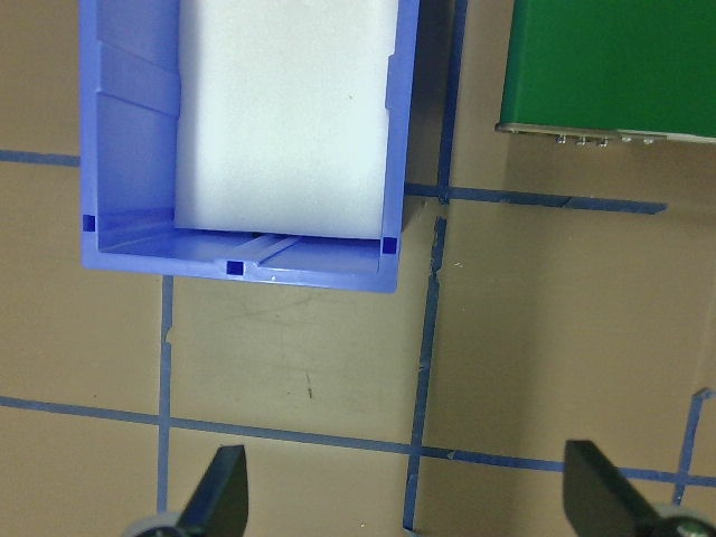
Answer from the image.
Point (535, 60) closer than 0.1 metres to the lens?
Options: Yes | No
No
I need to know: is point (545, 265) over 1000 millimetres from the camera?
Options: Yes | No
No
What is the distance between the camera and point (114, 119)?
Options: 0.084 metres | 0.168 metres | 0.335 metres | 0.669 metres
0.335 metres
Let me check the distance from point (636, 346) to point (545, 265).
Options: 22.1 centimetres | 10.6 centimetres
10.6 centimetres
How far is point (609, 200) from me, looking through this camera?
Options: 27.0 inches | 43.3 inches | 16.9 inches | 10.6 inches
16.9 inches
